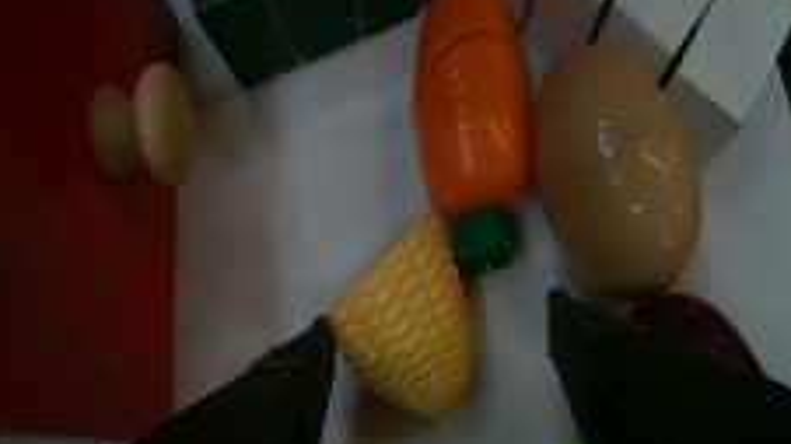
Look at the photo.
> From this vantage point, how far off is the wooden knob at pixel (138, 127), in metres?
0.125 metres or so.
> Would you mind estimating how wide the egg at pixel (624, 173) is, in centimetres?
3.7 centimetres wide.
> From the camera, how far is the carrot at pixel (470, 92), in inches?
About 5.8 inches from the camera.
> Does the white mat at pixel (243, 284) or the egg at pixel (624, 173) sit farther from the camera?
The white mat is further away.
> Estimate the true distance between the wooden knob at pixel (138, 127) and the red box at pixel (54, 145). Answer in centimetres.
approx 1.7 centimetres
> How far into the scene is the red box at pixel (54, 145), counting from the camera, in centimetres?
Approximately 11.3 centimetres.
